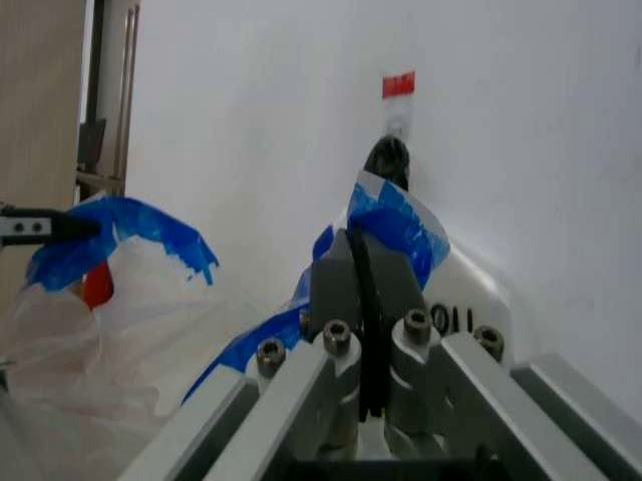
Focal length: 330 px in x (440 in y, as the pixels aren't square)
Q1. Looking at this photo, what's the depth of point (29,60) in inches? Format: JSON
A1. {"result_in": 62.4}

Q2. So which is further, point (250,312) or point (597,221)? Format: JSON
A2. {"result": "point (250,312)"}

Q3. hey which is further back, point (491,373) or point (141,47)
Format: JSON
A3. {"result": "point (141,47)"}

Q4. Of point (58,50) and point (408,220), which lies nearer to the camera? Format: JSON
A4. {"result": "point (408,220)"}

